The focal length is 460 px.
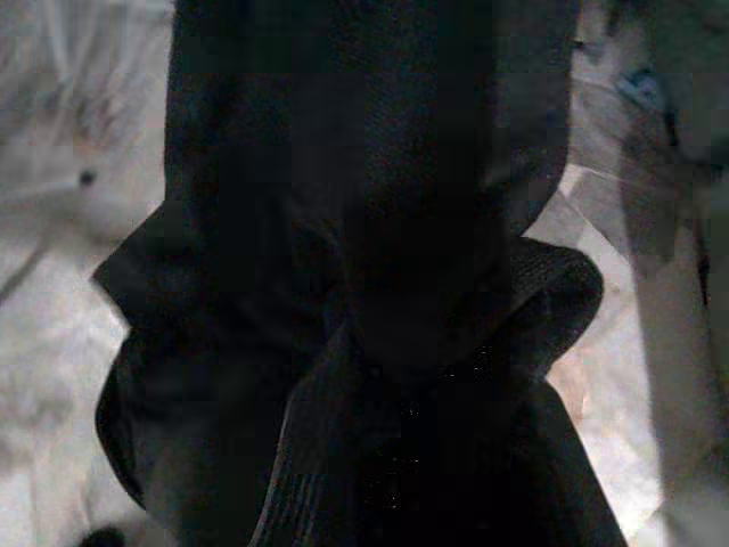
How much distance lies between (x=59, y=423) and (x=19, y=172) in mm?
508

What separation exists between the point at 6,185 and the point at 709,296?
50.84 inches

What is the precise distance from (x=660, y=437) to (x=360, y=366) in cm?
89.9

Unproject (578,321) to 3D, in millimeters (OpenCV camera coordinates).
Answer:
(32, 8, 70)

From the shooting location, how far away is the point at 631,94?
1.10 m

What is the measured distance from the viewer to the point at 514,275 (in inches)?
2.46

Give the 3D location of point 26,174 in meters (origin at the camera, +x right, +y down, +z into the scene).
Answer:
(-0.664, -0.184, 0.895)

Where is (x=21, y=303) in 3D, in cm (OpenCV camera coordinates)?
(-59.5, 5.9, 79.0)

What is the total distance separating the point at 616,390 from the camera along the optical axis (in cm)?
79.4

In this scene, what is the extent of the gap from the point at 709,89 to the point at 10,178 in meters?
1.33

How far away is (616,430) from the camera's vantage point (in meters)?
0.77

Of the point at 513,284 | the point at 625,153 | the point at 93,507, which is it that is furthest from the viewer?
the point at 625,153

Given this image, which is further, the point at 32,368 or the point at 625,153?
the point at 625,153

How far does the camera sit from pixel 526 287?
2.50 inches

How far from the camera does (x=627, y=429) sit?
0.77 meters

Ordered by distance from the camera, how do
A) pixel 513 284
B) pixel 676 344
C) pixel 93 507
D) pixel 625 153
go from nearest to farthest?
pixel 513 284, pixel 93 507, pixel 676 344, pixel 625 153

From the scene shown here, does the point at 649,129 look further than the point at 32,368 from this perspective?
Yes

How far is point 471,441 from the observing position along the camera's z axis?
6.2 cm

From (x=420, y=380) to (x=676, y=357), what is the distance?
0.95 metres

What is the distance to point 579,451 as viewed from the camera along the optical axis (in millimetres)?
64

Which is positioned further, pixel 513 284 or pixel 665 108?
pixel 665 108

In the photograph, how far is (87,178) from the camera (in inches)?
35.49

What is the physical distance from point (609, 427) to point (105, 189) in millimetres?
1014
